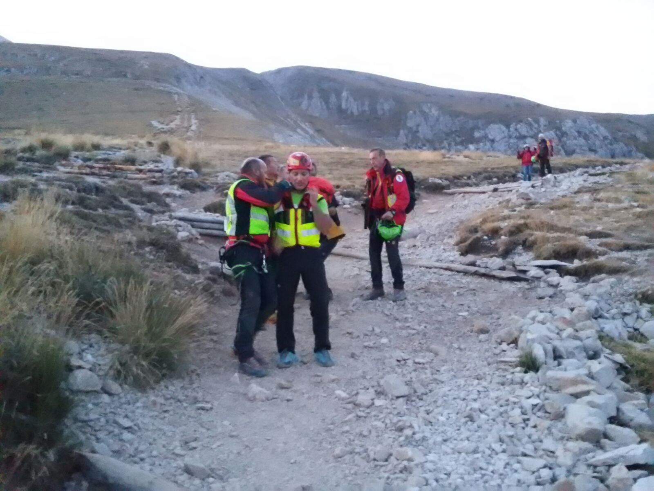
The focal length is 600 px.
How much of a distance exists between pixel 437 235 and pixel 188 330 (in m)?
7.55

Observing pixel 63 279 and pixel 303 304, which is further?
pixel 303 304

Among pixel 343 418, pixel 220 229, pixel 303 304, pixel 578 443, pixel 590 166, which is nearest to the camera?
pixel 578 443

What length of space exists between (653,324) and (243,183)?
492 centimetres

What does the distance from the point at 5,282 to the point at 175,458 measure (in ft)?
6.46

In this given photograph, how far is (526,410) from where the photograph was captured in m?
4.79

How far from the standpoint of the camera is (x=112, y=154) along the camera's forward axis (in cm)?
2009

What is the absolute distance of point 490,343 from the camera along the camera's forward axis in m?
6.45

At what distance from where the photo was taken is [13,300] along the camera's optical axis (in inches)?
173

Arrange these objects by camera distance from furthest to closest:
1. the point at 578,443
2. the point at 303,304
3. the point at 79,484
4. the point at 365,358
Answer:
the point at 303,304
the point at 365,358
the point at 578,443
the point at 79,484

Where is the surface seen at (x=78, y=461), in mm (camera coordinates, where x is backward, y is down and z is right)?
(-3617, 1297, -1496)

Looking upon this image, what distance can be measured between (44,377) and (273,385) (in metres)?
2.12

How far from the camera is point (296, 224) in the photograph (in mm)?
5688

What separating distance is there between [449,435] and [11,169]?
10.9 meters

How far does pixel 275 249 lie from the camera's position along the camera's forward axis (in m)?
5.78

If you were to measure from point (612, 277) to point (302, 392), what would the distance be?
5164 millimetres

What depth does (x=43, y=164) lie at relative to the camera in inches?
608

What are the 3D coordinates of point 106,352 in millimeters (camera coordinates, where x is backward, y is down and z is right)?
(-4922, 878, -1808)

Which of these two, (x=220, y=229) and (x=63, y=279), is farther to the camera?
(x=220, y=229)

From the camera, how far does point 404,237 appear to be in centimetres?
1266

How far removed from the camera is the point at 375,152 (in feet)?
25.3

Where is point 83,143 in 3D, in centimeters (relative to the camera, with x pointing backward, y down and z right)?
(-2103, -358, -851)

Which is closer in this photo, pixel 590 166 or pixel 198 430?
pixel 198 430
